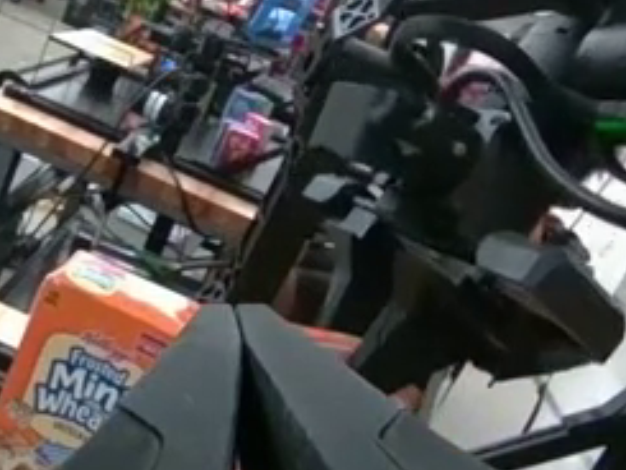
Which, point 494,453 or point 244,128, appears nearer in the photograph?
point 494,453

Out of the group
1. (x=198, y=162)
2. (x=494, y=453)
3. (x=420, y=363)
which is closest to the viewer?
(x=420, y=363)

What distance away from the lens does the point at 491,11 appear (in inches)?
18.00

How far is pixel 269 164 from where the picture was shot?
73.08 inches

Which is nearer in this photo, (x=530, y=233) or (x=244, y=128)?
(x=530, y=233)

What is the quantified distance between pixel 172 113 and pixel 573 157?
148.0 cm

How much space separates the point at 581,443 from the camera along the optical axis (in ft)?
2.44

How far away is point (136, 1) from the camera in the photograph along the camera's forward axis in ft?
7.56

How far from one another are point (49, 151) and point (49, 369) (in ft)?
4.71

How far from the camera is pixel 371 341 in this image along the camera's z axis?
376mm

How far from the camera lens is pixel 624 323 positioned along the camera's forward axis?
0.34m

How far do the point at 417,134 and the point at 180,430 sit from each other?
30.0cm

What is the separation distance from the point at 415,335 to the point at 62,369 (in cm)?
15.3

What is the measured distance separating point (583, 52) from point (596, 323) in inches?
4.36

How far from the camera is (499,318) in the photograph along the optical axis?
13.87 inches

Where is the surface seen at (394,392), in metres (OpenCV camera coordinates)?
(0.034, 0.069, 0.381)

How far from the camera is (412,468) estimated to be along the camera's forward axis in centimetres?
6.7

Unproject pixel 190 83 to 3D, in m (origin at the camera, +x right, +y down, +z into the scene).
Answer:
(-0.275, -0.337, 1.808)

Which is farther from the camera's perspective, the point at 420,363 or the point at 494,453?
the point at 494,453

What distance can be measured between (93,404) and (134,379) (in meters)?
0.02

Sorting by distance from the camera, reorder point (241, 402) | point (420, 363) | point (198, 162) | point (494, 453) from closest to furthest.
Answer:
point (241, 402)
point (420, 363)
point (494, 453)
point (198, 162)

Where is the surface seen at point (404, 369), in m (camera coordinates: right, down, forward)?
(0.038, 0.058, 0.375)

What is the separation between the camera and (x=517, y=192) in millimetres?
379
